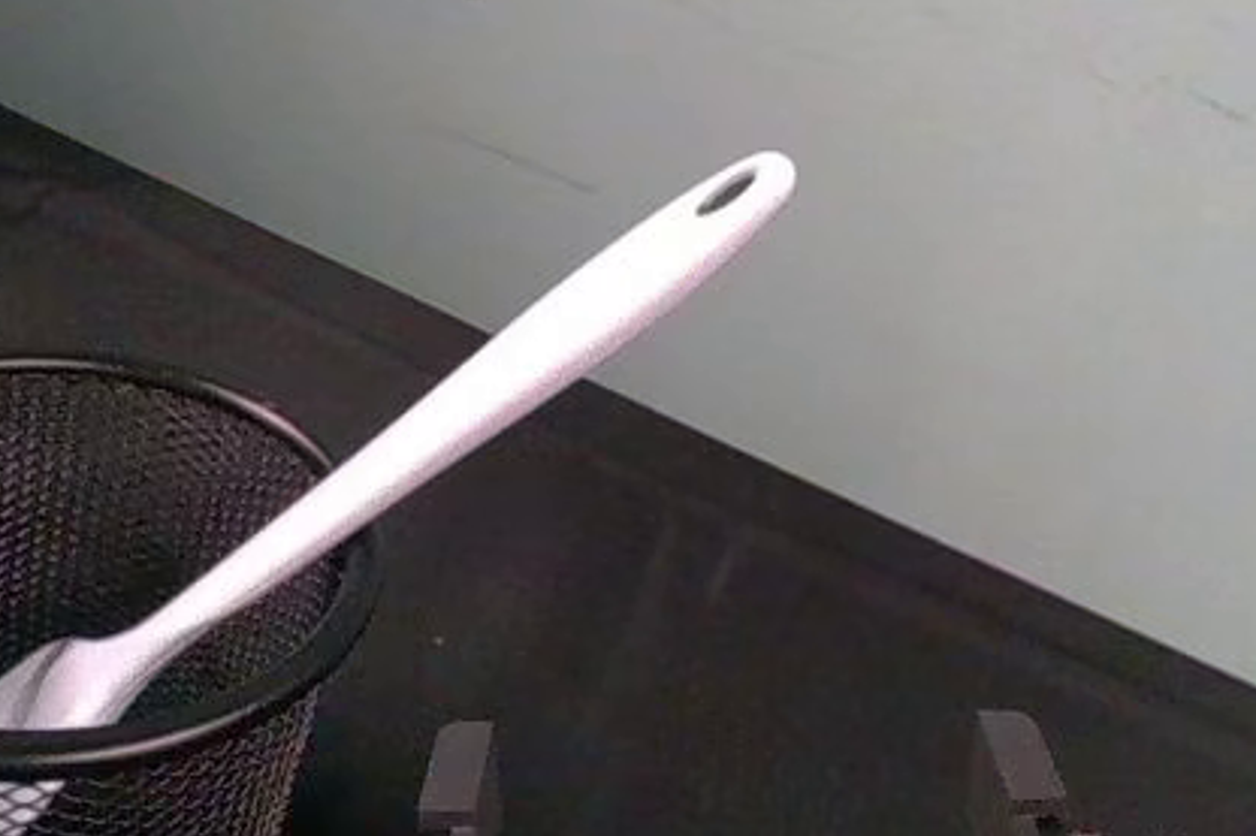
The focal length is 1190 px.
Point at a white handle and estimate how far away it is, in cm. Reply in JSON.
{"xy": [671, 255], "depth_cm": 18.5}
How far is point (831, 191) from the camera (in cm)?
70.8
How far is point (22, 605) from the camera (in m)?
0.226
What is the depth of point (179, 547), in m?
0.225
